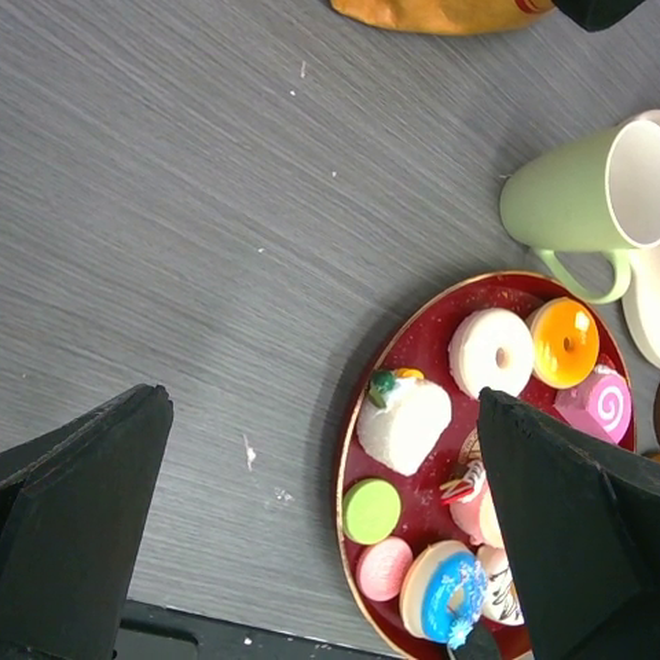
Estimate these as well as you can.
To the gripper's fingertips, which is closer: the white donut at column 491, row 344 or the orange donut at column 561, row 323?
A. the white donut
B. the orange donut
A. the white donut

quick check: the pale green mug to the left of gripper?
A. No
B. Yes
A. No

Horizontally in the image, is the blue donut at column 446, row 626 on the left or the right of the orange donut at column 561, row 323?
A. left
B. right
A. left

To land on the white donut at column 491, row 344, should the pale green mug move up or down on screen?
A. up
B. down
B. down

